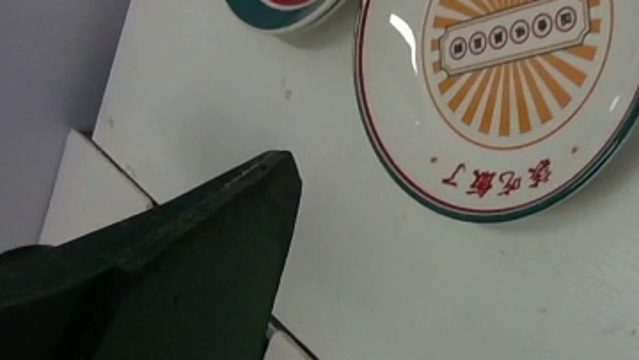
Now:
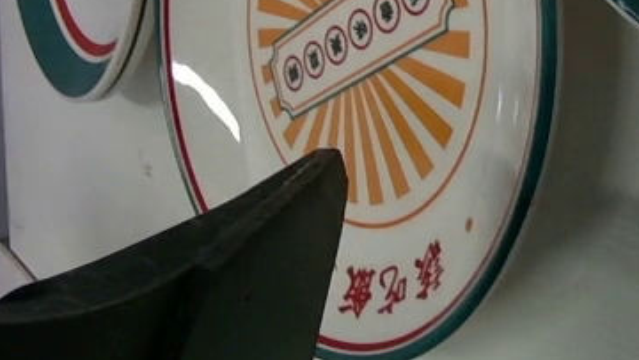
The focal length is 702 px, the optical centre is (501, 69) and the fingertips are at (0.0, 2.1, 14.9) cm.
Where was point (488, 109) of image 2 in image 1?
[599, 91]
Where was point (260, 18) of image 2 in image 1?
[439, 9]
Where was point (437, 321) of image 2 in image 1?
[544, 198]
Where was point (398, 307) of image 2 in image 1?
[513, 192]
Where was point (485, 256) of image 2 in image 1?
[579, 171]
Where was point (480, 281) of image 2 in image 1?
[571, 184]
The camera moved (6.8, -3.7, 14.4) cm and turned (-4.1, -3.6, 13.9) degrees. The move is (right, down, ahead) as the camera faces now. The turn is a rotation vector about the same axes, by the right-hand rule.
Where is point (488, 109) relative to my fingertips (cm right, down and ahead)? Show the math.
Match in image 1: (599, 91)
Lens distortion: small
Without the rotation = (599, 91) rotated by (4.1, 3.6, -13.9) degrees = (641, 11)
Shift in x = 641 - 488 = 153 px
Pixels from centre = 641 - 501 = 140 px
Depth = (focal length * move right - pixels from centre * move ahead) / shift = (702 * 6.8 - 140 * 14.4) / 153 = (4773.6 - 2016) / 153 = 2757.6 / 153 = 18.0 cm
Right of the camera = (x - centre x) * depth / focal length = (488 - 501) * 18.0 / 702 = -0.3 cm
Down from the camera = (y - centre y) * depth / focal length = (109 - 69) * 18.0 / 702 = 1.0 cm
From the fingertips = (right, down, depth) - fingertips = (-0.3, 1.0, 18.0) - (0.0, 2.1, 14.9) = (-0.3, -1.1, 3.1) cm
Between the fingers? no
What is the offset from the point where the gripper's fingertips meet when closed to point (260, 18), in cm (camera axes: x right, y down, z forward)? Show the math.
Match in image 1: (439, 9)
Lens distortion: small
Without the rotation = (439, 9) rotated by (4.1, 3.6, -13.9) degrees = (464, -30)
Shift in x = 464 - 260 = 204 px
Pixels from centre = 464 - 501 = -37 px
Depth = (focal length * move right - pixels from centre * move ahead) / shift = (702 * 6.8 - (-37) * 14.4) / 204 = (4773.6 - (-532.8)) / 204 = 5306.4 / 204 = 26.0 cm
Right of the camera = (x - centre x) * depth / focal length = (260 - 501) * 26.0 / 702 = -8.9 cm
Down from the camera = (y - centre y) * depth / focal length = (18 - 69) * 26.0 / 702 = -1.9 cm
From the fingertips = (right, down, depth) - fingertips = (-8.9, -1.9, 26.0) - (0.0, 2.1, 14.9) = (-8.9, -4.0, 11.1) cm
Between the fingers? no
